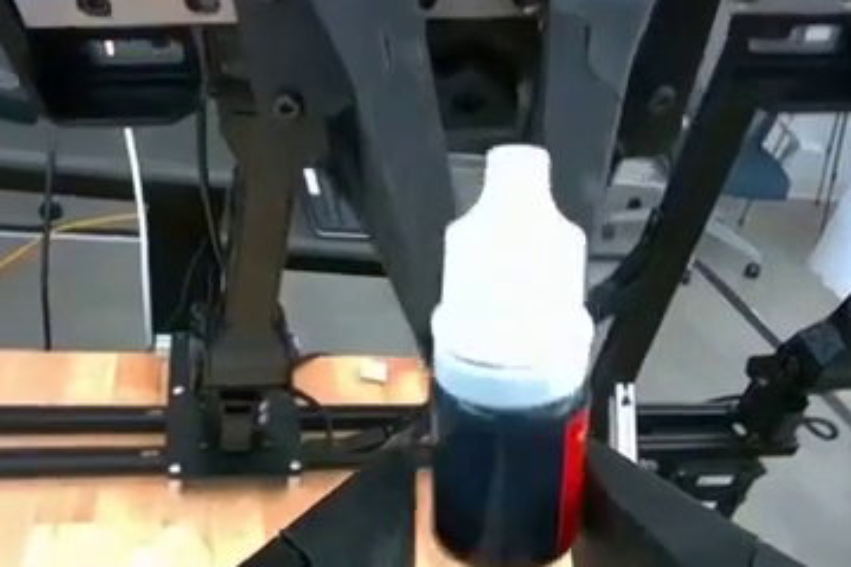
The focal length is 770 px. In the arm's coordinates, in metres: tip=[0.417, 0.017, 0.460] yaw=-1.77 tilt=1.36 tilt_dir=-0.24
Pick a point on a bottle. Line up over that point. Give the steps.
Bottle: pixel (515, 328)
Where the gripper would land: (495, 471)
Offset right in the image ≈ -0.005 m (as if seen from straight overhead; perspective puts the point's pixel right of the landing spot)
Offset up in the image ≈ -0.007 m (as if seen from straight overhead; perspective puts the point's pixel above the landing spot)
Image right, in the arm's axes = (cos(yaw), sin(yaw)) = (cos(-1.77), sin(-1.77)) = (-0.198, -0.980)
Image up, in the arm's axes = (-sin(yaw), cos(yaw)) = (0.980, -0.198)
Move = offset right × image right + offset up × image up = -0.005 × (-0.198, -0.980) + (-0.007) × (0.980, -0.198) = (-0.006, 0.006) m
Goal = tip + move = (0.417, 0.017) + (-0.006, 0.006) = (0.411, 0.023) m
Distance to move = √((-0.006)² + 0.006²) = 0.008 m
Lined up to begin with (within 0.02 m)? 0.008 < 0.02, so yes
